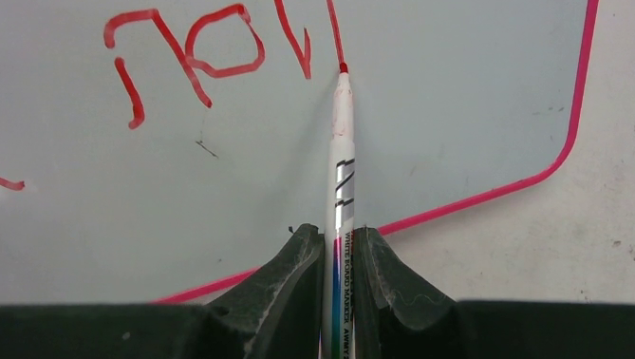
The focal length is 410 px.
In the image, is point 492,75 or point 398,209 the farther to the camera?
point 398,209

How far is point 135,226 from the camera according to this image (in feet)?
0.562

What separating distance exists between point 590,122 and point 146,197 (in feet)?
0.899

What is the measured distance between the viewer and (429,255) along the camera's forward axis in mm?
228

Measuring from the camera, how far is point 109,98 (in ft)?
0.481

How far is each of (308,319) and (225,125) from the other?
9.5 centimetres

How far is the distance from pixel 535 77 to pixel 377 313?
0.167 meters

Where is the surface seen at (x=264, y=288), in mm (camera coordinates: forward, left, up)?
(87, 11, -23)

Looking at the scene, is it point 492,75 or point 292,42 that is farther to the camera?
point 492,75

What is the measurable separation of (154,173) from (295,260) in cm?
8.5

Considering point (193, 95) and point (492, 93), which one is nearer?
point (193, 95)

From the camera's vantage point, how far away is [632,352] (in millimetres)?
28

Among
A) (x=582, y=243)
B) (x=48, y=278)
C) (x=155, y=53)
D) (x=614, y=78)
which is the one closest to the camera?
(x=155, y=53)

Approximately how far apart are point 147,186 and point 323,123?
7.3cm

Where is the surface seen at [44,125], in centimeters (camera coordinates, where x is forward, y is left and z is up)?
(14.6, 9.3, 1.8)

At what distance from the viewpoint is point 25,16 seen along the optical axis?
13.0 cm

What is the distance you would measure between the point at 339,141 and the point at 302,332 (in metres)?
0.092

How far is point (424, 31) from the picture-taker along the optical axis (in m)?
0.163

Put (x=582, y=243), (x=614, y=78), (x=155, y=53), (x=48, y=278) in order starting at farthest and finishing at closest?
(x=614, y=78)
(x=582, y=243)
(x=48, y=278)
(x=155, y=53)

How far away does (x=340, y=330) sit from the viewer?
0.375ft

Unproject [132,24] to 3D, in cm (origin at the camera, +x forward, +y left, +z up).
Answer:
(13.8, 6.0, 5.0)

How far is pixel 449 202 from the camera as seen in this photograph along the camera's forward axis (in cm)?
21.0

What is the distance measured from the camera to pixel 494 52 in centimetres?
17.6
